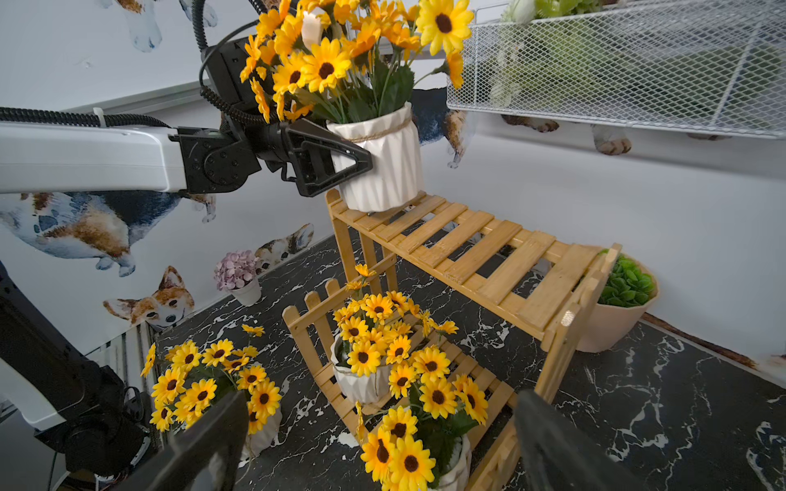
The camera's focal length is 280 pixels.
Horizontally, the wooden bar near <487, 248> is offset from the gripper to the right.
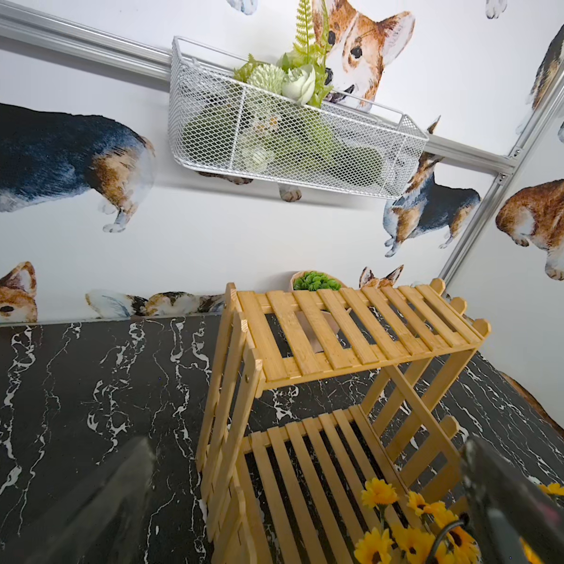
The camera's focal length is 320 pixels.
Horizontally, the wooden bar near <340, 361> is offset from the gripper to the right.
